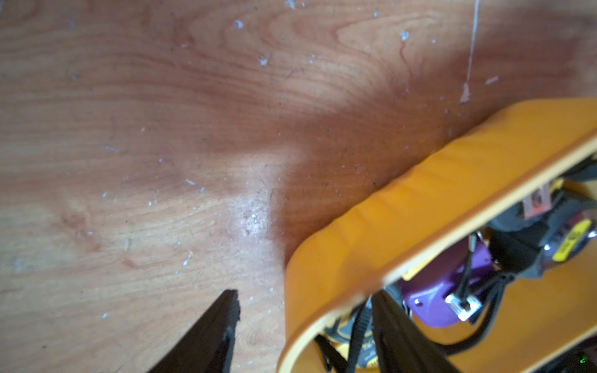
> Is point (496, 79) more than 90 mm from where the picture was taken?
yep
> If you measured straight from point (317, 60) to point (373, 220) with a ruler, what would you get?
9 cm
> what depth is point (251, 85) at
11 cm
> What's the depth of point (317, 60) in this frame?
11 cm
